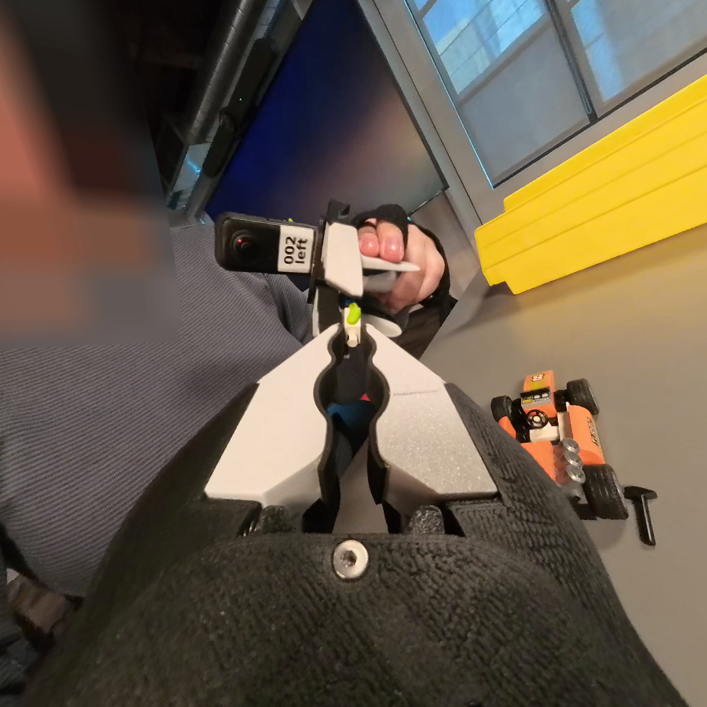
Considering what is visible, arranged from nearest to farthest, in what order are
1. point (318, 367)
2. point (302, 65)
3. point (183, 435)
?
point (318, 367) < point (183, 435) < point (302, 65)

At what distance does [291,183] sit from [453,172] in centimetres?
156.0

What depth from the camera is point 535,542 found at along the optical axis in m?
0.06

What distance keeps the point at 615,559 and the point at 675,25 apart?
10.244 feet

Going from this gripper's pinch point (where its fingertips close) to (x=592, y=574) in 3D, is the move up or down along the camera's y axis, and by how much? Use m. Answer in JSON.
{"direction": "down", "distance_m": 0.052}

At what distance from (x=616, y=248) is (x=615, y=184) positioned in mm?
65

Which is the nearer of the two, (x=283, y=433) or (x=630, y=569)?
(x=283, y=433)

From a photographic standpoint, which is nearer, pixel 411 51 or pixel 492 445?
pixel 492 445

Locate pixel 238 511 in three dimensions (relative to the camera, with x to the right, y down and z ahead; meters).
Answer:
(-0.024, 0.033, 0.061)

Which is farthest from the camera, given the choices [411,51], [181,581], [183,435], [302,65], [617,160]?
[411,51]

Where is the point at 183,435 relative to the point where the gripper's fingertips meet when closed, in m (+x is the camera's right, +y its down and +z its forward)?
(-0.143, 0.082, 0.097)

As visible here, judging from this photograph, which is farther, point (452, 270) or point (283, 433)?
point (452, 270)

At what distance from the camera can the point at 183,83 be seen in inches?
109.86

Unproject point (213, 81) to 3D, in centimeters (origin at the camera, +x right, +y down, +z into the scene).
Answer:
(-115.7, -224.9, 245.7)

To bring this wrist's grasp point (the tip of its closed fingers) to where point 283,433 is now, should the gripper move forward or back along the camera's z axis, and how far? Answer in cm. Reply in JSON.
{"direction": "back", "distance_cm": 7.5}

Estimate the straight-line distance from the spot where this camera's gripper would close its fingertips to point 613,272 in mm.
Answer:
306

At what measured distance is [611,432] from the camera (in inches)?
6.15

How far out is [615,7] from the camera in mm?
1805

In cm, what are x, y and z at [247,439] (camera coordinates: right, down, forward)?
(-2.7, 2.2, 7.7)

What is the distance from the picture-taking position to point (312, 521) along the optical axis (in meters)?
0.22

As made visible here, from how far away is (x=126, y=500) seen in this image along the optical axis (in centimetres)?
21.7

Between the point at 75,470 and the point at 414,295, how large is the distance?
280 mm

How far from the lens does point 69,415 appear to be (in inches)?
8.76

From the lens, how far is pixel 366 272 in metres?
0.22

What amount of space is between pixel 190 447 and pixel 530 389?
19.7 cm

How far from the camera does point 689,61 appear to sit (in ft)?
5.72

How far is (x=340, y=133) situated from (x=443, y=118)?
1.51m
